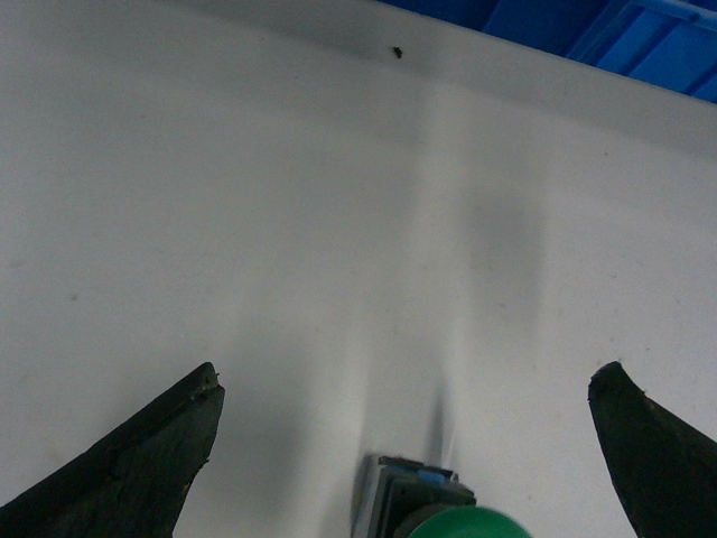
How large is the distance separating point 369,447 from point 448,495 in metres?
0.039

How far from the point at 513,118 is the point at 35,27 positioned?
210mm

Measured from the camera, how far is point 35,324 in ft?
0.518

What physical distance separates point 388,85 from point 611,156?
11.5 centimetres

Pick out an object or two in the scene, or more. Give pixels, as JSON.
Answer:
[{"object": "round-cap plastic button", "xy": [466, 525]}]

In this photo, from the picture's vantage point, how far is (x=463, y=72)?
0.215 meters

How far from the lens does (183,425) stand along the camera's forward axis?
3.38 inches

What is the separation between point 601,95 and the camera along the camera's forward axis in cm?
22.8

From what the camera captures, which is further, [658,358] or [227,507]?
[658,358]

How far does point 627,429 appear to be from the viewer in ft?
0.285

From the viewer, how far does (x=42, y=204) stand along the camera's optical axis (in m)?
0.168

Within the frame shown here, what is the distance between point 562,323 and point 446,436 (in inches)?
2.82

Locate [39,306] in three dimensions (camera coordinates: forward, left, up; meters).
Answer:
(0.160, 0.116, -0.010)

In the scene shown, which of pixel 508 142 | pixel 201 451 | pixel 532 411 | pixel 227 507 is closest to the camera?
pixel 201 451

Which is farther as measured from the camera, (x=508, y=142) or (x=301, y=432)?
(x=508, y=142)

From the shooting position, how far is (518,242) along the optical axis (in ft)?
0.653

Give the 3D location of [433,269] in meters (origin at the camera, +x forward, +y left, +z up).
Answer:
(0.189, -0.028, 0.004)

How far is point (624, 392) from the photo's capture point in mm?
89
